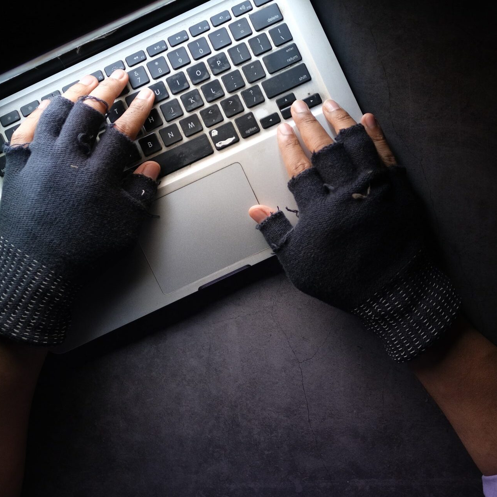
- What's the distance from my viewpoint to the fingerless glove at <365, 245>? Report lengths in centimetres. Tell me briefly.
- From the lens, the fingerless glove at <365, 245> is about 49.6 cm away.
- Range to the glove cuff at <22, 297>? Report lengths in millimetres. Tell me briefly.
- Relative to the camera, the glove cuff at <22, 297> sits at a depth of 488 mm.
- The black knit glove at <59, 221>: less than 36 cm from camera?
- No.
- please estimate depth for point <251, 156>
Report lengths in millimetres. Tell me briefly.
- The distance between the lens and point <251, 156> is 508 mm.
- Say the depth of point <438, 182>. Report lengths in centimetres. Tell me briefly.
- From the lens, point <438, 182> is about 55.6 cm away.
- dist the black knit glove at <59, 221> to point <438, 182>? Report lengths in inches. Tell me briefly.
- Point <438, 182> lies at a distance from the black knit glove at <59, 221> of about 13.6 in.
